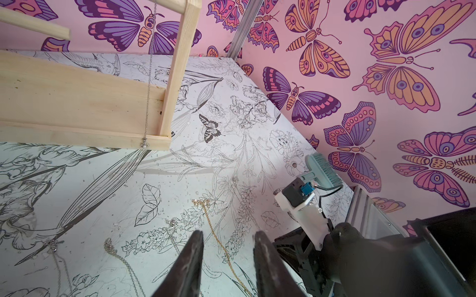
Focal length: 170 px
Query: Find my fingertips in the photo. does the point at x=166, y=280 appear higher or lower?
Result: lower
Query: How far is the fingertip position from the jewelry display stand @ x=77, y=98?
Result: roughly 40.0 cm
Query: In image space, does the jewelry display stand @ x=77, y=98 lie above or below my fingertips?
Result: above
